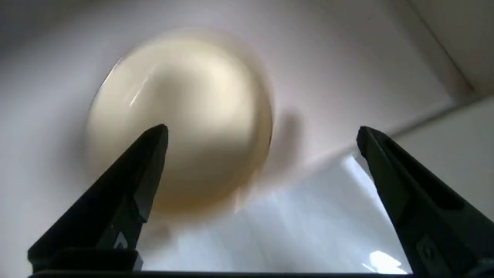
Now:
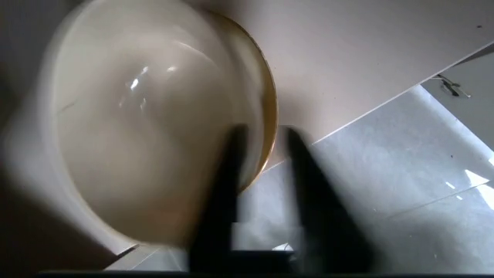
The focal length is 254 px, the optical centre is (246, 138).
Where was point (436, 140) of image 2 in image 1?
[369, 216]
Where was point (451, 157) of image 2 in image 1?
[381, 232]
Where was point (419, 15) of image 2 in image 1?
[383, 82]
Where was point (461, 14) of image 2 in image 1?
[411, 87]
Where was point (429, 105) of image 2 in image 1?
[363, 183]
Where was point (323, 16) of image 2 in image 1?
[308, 70]
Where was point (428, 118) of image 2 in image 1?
[362, 194]
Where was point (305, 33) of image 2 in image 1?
[292, 81]
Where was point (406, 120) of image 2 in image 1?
[344, 194]
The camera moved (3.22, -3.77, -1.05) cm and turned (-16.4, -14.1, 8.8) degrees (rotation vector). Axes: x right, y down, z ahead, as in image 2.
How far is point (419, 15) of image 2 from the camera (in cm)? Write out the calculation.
Same point in image 1: (383, 82)
Lens distortion: small
With the camera's turn undone = (383, 82) rotated by (16.4, 14.1, -8.8) degrees = (487, -59)
Parallax in y = -59 - 15 = -74 px
Pixels from centre = -59 - 138 = -197 px
Depth = (focal length * move down - pixels from centre * move ahead) / parallax = (254 * (-3.77) - (-197) * (-1.05)) / (-74) = (-957.58 - 206.85) / (-74) = -1164.43 / (-74) = 15.7 cm
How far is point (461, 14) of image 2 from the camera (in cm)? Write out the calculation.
Same point in image 1: (411, 87)
Lens distortion: small
With the camera's turn undone = (411, 87) rotated by (16.4, 14.1, -8.8) degrees = (534, -64)
Parallax in y = -64 - 14 = -78 px
Pixels from centre = -64 - 138 = -202 px
Depth = (focal length * move down - pixels from centre * move ahead) / parallax = (254 * (-3.77) - (-202) * (-1.05)) / (-78) = (-957.58 - 212.1) / (-78) = -1169.68 / (-78) = 15.0 cm
